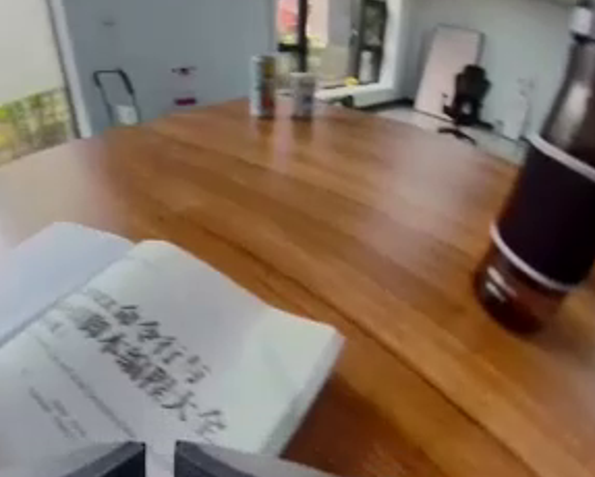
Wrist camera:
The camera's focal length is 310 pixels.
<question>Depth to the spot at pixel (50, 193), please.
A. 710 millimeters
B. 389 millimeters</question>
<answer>B. 389 millimeters</answer>
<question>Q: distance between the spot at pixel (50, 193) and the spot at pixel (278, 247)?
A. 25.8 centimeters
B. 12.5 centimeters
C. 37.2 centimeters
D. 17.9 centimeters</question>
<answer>C. 37.2 centimeters</answer>
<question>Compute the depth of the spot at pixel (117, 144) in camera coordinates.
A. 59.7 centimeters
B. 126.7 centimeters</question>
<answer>A. 59.7 centimeters</answer>
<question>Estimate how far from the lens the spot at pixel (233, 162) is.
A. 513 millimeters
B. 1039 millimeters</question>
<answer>A. 513 millimeters</answer>
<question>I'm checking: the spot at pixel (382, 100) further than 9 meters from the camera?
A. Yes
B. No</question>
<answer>B. No</answer>
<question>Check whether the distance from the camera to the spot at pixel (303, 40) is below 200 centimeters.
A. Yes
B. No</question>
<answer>B. No</answer>
